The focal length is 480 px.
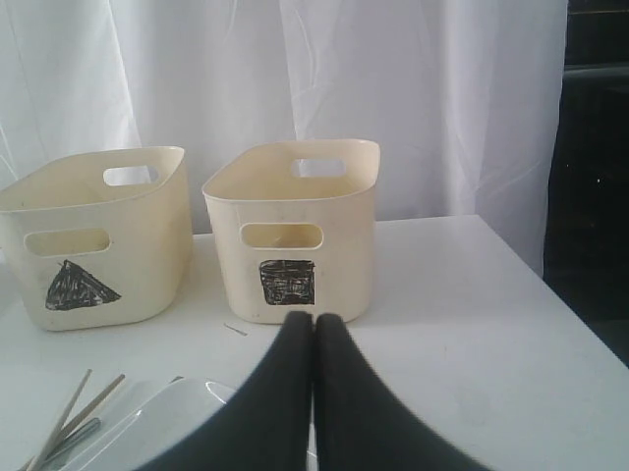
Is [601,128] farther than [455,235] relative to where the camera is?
Yes

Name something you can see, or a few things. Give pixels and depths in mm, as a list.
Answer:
- plate (168,423): 405 mm
- square bin (296,221): 458 mm

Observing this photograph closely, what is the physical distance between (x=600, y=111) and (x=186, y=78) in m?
1.304

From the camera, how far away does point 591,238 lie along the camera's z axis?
166.8 centimetres

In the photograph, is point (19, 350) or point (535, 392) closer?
point (535, 392)

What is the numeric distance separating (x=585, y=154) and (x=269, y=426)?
5.652 ft

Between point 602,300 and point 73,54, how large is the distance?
176.3 cm

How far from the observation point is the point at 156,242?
1.773ft

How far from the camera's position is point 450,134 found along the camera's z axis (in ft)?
2.472

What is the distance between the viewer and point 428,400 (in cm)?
40.6

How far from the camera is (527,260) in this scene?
818mm

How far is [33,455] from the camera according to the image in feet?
1.275

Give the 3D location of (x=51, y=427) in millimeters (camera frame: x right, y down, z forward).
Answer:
(-224, 179, 418)

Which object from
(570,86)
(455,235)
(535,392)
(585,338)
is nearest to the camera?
(535,392)

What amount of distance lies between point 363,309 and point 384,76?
1.214ft

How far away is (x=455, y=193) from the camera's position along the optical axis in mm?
785

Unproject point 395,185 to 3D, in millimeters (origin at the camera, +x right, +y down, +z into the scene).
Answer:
(135, -54, 797)

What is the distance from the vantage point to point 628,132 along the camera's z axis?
1.505 m
